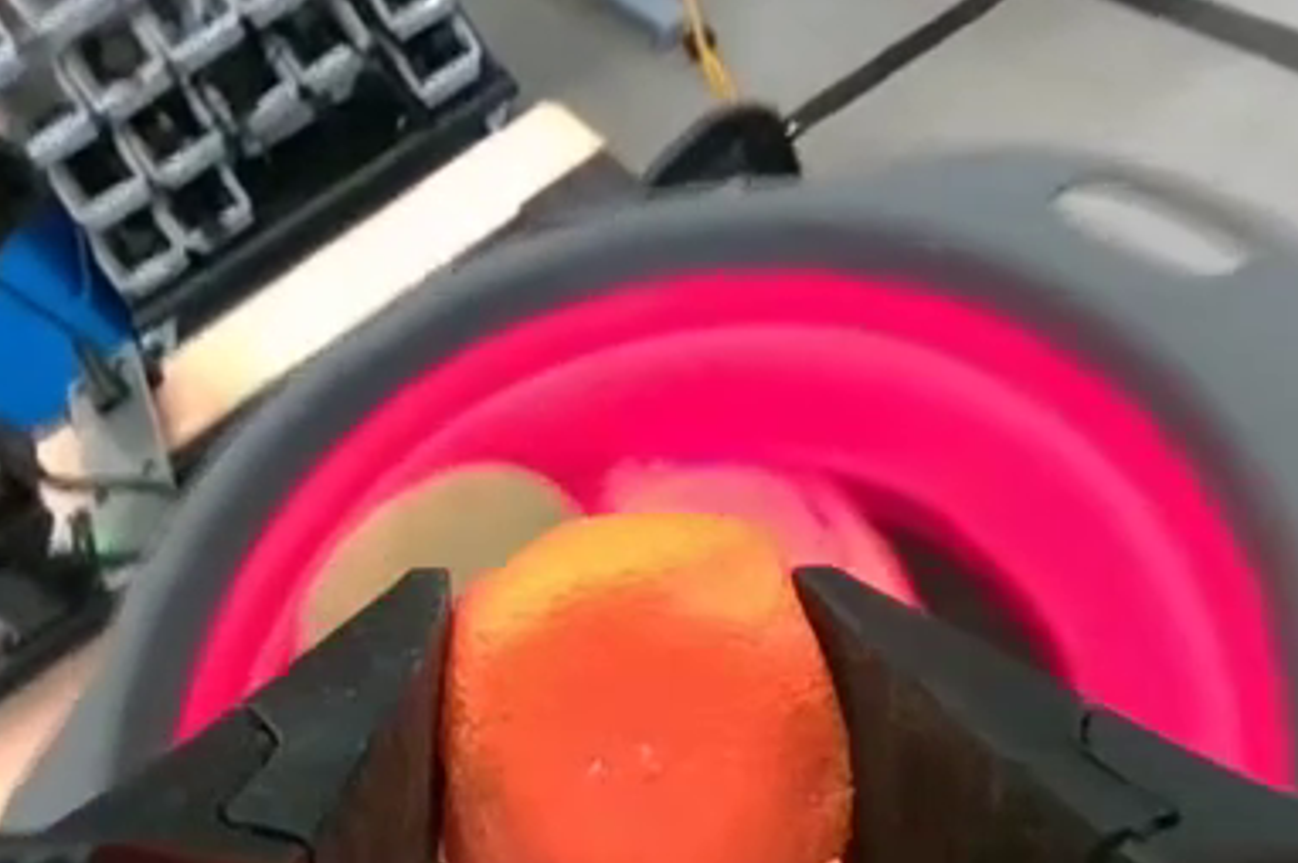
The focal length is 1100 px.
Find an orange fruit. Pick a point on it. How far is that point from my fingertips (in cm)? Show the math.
Where the fingertips would meet: pixel (618, 609), depth ~ 10.9 cm
Orange fruit: pixel (633, 742), depth ~ 8.8 cm
Forward = object depth - fingertip depth = 8.8 - 10.9 = -2.1 cm
Right of the fingertips ~ -0.1 cm
Down from the fingertips ~ 0.7 cm
Straight-line distance = sqrt(forward**2 + right**2 + down**2) = sqrt((-2.1)**2 + (-0.1)**2 + 0.7**2) = 2.2 cm
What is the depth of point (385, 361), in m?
0.236
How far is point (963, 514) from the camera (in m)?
0.199
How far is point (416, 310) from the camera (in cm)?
23.7
